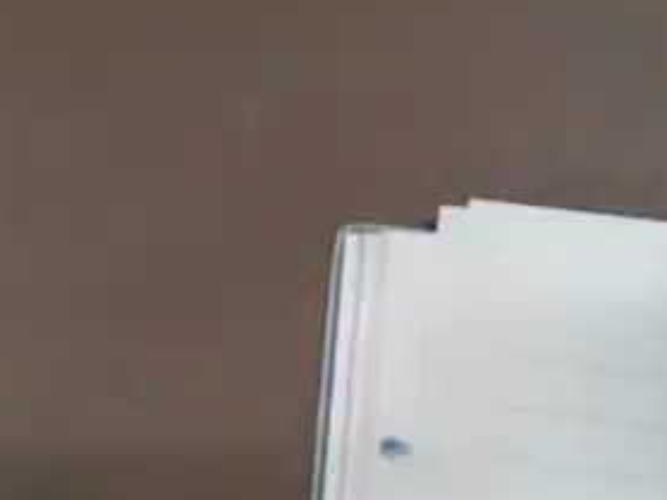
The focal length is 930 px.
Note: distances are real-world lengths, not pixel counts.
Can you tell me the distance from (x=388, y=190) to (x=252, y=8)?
0.04 metres

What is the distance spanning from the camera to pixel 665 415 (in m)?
0.14

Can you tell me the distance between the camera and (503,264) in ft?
0.48

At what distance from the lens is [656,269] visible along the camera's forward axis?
0.14m

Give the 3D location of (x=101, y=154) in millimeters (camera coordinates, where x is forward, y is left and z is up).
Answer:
(157, 39, 16)

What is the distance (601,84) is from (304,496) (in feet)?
0.27

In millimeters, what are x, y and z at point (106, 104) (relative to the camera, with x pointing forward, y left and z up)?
(158, 38, 24)

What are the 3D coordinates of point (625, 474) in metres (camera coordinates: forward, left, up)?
(0.139, -0.044, -0.034)

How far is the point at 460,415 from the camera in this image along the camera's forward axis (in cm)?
14.3

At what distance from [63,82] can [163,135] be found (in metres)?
0.02

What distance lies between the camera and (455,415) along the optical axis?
5.62 inches

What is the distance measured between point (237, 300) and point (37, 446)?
0.138 feet

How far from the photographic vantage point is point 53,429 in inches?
5.97

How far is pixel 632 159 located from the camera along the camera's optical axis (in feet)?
0.50

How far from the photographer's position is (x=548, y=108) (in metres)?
0.15

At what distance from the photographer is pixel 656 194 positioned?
5.91 inches

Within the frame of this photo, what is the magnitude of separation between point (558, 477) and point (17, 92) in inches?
4.28
